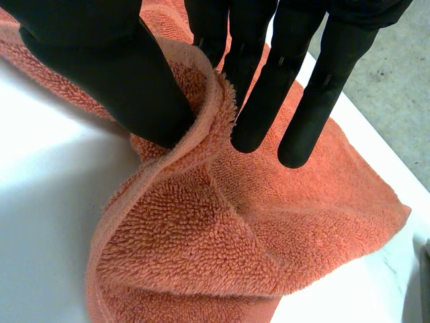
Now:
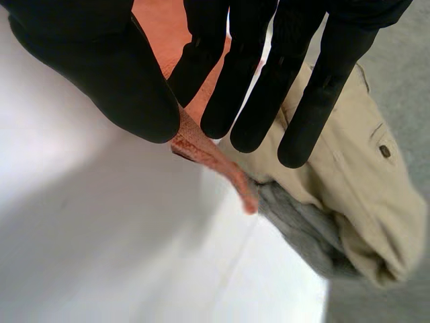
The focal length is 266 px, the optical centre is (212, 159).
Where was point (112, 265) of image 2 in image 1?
out of view
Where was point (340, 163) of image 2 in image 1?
out of view
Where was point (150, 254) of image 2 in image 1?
out of view
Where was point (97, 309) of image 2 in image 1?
out of view
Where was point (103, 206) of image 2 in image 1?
out of view
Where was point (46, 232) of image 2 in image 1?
out of view
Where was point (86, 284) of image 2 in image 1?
out of view
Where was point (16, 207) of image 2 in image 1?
out of view
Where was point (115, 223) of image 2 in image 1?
out of view
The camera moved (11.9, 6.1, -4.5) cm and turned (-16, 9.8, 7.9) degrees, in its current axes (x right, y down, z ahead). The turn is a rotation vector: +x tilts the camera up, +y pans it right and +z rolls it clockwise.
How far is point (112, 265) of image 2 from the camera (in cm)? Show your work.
Same point in image 1: out of view, so can't triangulate
Depth by eye ≈ 18.4 cm
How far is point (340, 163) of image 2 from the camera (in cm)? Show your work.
Same point in image 1: out of view, so can't triangulate
Depth by eye ≈ 23.9 cm
